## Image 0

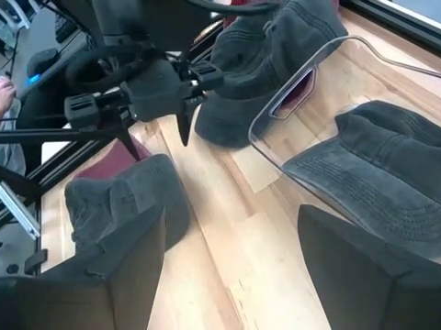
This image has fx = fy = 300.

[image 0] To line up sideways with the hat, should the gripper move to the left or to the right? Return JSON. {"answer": "right"}
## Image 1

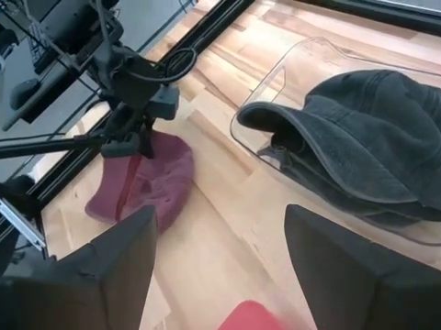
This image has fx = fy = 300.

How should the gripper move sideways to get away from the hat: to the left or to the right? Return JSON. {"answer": "right"}
